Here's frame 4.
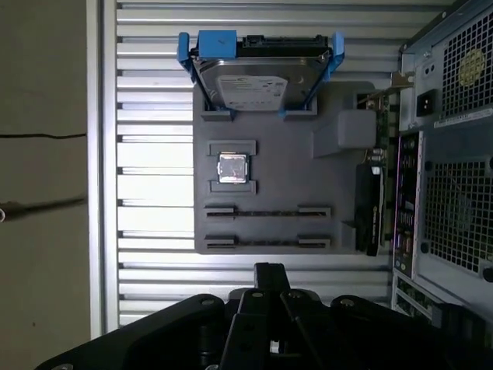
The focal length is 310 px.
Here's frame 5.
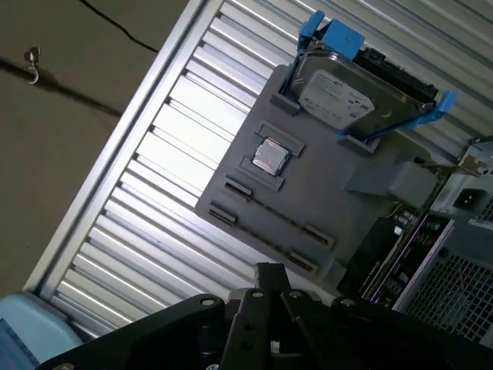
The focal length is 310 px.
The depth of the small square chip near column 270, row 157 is 355 millimetres.
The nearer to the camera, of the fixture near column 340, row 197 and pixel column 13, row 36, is the fixture near column 340, row 197.
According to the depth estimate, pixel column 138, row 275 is 380 millimetres from the camera.
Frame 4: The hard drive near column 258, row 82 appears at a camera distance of 260 millimetres.
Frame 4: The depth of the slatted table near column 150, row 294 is 382 millimetres.
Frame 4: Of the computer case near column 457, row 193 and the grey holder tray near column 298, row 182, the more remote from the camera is the grey holder tray.
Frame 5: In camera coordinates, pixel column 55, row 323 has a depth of 351 millimetres.
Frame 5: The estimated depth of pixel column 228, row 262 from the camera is 378 millimetres.
